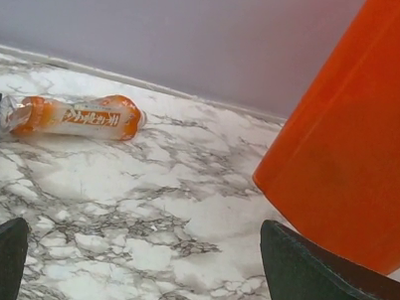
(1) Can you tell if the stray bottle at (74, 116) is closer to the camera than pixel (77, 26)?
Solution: yes
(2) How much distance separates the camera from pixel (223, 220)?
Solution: 54 cm from the camera.
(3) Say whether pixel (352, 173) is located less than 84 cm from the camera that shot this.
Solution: yes
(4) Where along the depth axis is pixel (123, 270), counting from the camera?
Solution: I'd say 42 cm.
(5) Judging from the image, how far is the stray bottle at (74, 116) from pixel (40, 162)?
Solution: That's roughly 7 cm.
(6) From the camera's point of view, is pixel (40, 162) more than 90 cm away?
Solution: no
